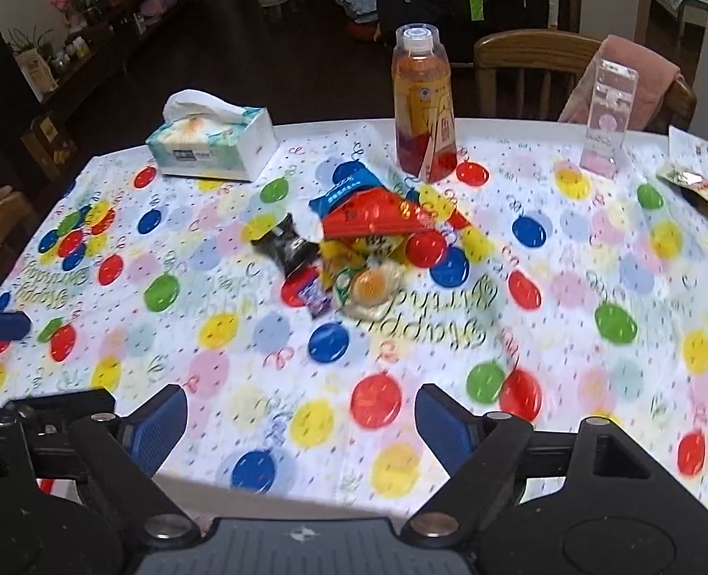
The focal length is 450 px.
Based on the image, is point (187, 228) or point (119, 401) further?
point (187, 228)

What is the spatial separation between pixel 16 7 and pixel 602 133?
3.207m

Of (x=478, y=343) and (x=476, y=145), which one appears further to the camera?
(x=476, y=145)

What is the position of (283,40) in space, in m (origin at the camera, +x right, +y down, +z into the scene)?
(-0.398, -1.517, 2.476)

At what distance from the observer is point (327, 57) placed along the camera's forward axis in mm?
2234

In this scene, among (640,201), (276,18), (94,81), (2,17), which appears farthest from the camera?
(276,18)

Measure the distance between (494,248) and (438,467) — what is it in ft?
0.714

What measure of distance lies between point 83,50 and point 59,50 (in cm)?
20.0

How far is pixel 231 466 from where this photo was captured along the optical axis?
359mm

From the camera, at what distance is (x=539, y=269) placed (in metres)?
0.432

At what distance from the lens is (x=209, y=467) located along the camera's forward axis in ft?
1.181

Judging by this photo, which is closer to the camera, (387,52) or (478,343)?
(478,343)

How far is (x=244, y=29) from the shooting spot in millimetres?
2751

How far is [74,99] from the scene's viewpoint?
7.285 feet

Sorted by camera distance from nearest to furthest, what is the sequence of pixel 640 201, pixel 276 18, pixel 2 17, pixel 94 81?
pixel 640 201, pixel 2 17, pixel 94 81, pixel 276 18

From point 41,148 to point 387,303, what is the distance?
92.34 inches

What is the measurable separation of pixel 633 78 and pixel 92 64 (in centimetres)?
305.5

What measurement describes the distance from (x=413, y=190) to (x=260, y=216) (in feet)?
0.603

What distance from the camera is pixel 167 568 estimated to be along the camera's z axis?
0.146 ft

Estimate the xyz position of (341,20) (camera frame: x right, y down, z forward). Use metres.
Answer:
(-0.036, -1.683, 2.523)

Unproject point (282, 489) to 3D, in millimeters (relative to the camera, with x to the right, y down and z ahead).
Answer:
(-55, 166, 343)

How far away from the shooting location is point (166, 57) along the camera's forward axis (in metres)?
2.691

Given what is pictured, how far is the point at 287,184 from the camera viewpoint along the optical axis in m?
0.560
